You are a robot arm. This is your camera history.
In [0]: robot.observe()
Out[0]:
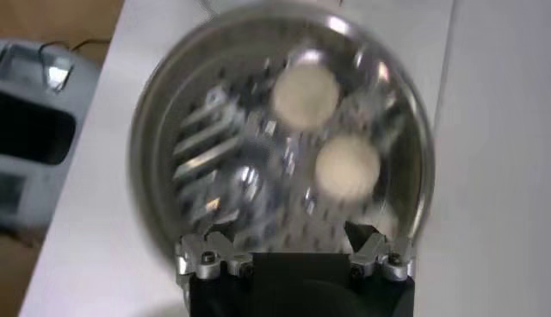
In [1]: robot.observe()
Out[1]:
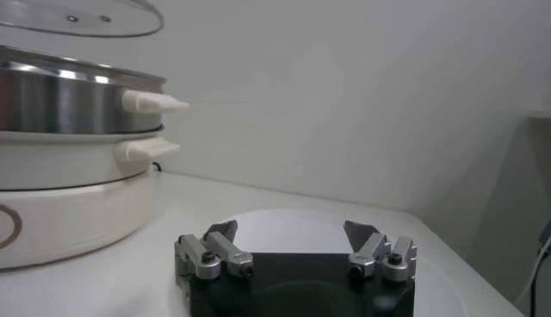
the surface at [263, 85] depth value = 653 mm
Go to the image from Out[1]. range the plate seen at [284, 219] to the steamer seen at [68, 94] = 346 mm
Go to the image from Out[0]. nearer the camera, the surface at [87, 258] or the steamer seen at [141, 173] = the steamer seen at [141, 173]
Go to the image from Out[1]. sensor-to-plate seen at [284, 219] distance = 487 mm
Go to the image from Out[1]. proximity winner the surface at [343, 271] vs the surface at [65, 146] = the surface at [343, 271]
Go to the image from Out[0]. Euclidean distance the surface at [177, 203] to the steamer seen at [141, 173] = 66 mm
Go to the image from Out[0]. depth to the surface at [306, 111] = 308 mm
